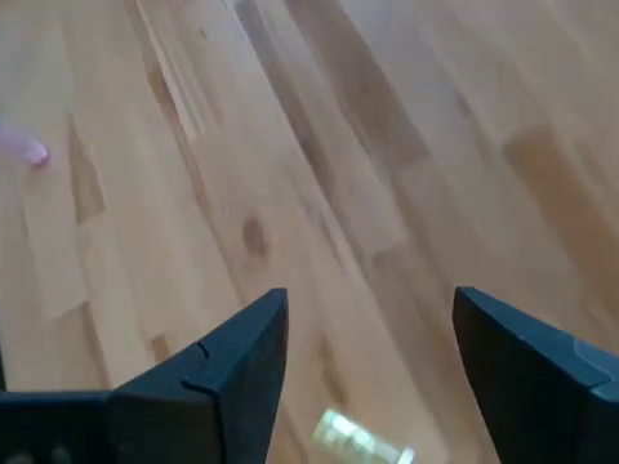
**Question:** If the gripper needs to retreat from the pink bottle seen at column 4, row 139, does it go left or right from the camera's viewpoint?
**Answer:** Right.

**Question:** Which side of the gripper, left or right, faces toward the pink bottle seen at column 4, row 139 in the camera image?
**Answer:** Left.

